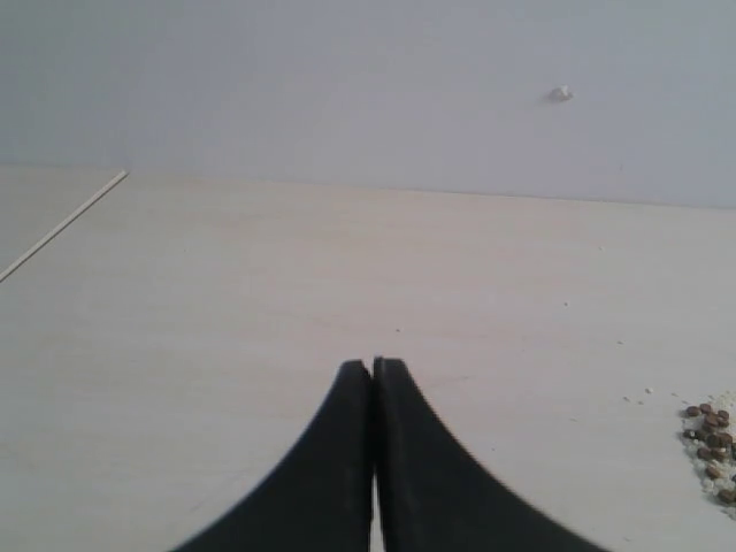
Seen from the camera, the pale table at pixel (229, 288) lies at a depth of 50.4 centimeters.
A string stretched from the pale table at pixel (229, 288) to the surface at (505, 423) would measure 26.2 centimeters.
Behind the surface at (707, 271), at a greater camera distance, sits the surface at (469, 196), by 14.0 centimeters.
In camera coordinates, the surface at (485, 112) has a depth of 64.9 centimeters.
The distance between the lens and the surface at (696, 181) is 68.2 centimeters.
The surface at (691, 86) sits 62.0 centimeters from the camera.
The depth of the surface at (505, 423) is 37.6 centimeters.
